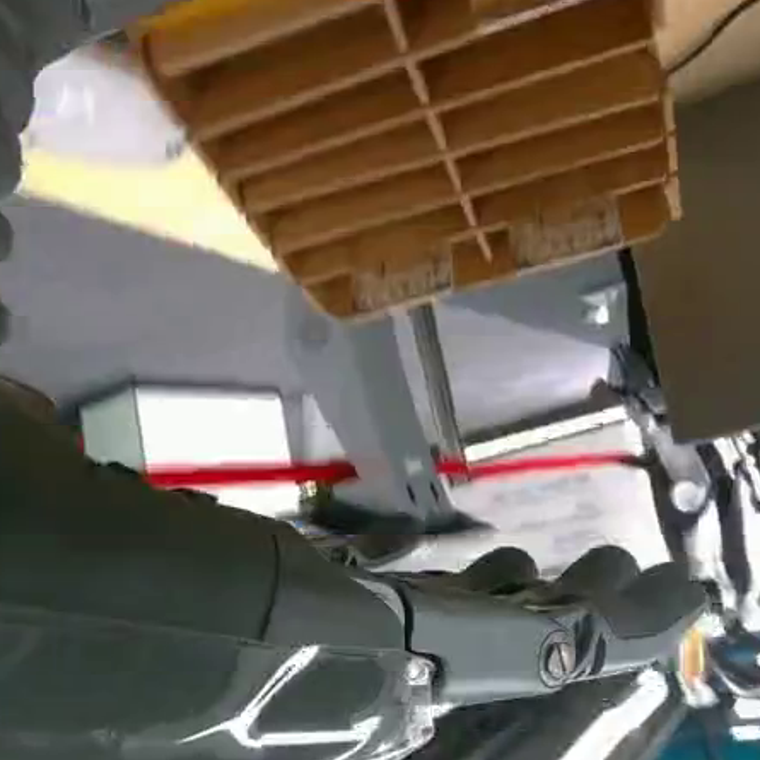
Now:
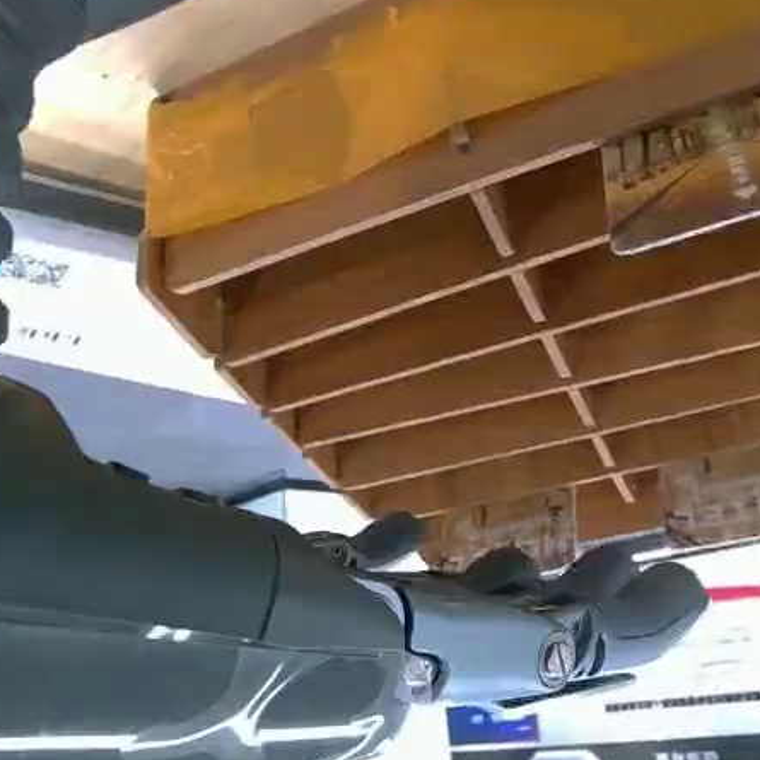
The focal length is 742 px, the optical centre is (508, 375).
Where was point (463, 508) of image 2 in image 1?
[366, 263]
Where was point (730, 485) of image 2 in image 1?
[556, 229]
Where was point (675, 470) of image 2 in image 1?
[519, 225]
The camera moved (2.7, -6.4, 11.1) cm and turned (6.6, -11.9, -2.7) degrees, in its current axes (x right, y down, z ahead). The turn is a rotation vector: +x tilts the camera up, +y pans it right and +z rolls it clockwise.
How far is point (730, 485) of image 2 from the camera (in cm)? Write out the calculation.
Match in image 1: (556, 229)
Lens distortion: small
With the camera's turn undone = (556, 229) rotated by (-6.6, 11.9, 2.7) degrees = (718, 319)
Shift in y = 319 - 485 = -166 px
Pixels from centre = 319 - 375 = -56 px
Depth = (focal length * move down - pixels from centre * move ahead) / shift = (742 * (-6.4) - (-56) * 11.1) / (-166) = (-4748.8 - (-621.6)) / (-166) = -4127.2 / (-166) = 24.9 cm
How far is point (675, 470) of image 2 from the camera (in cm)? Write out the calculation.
Match in image 1: (519, 225)
Lens distortion: small
With the camera's turn undone = (519, 225) rotated by (-6.6, 11.9, 2.7) degrees = (680, 314)
Shift in y = 314 - 470 = -156 px
Pixels from centre = 314 - 375 = -61 px
Depth = (focal length * move down - pixels from centre * move ahead) / shift = (742 * (-6.4) - (-61) * 11.1) / (-156) = (-4748.8 - (-677.1)) / (-156) = -4071.7 / (-156) = 26.1 cm
